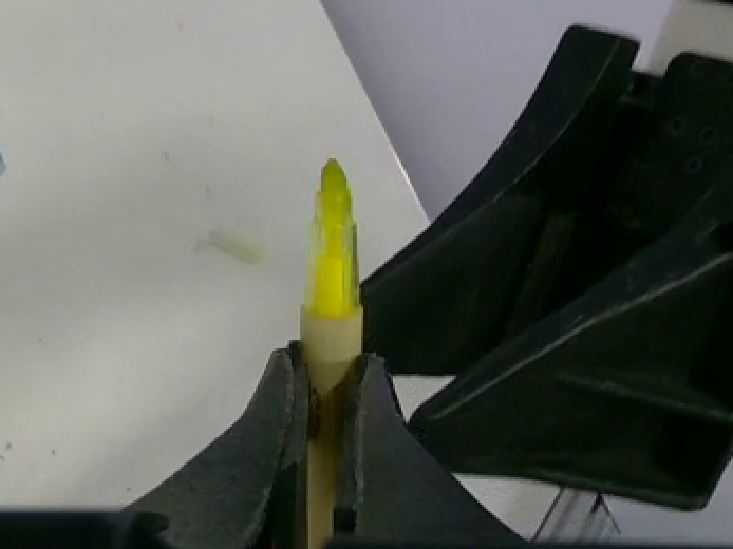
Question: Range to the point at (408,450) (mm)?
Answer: 99 millimeters

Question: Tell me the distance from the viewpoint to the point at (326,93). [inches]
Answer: 28.3 inches

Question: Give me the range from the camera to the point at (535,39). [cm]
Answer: 75.2 centimeters

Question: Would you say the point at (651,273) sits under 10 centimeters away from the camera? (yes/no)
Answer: no

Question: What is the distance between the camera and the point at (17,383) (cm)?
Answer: 39.5 centimeters

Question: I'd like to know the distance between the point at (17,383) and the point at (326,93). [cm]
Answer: 40.8 centimeters

